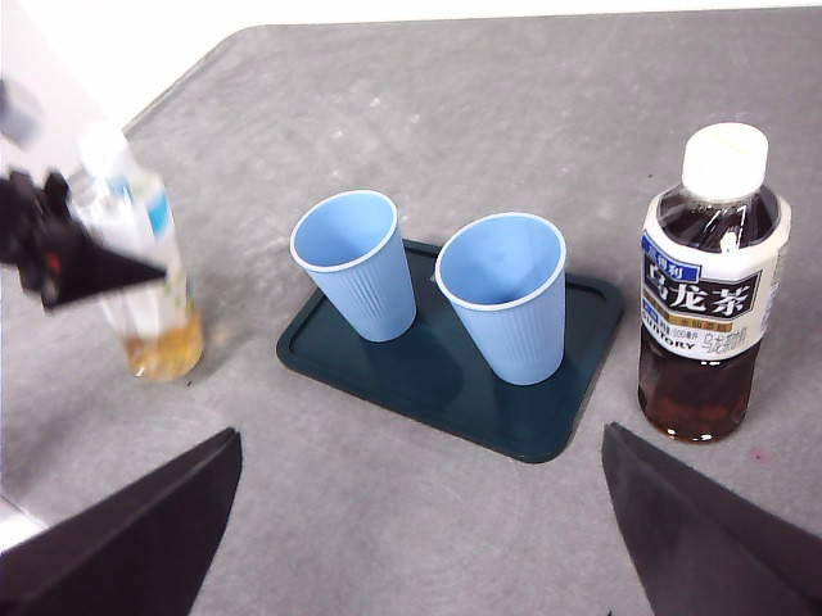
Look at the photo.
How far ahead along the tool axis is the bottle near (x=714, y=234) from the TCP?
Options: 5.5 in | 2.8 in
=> 5.5 in
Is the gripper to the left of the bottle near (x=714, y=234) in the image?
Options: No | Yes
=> Yes
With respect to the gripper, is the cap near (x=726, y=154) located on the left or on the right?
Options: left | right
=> right
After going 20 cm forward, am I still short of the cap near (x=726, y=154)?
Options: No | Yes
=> No
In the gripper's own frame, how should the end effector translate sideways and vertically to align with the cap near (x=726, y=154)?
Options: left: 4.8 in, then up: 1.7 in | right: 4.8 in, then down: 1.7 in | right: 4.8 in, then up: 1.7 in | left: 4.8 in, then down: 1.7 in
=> right: 4.8 in, then up: 1.7 in
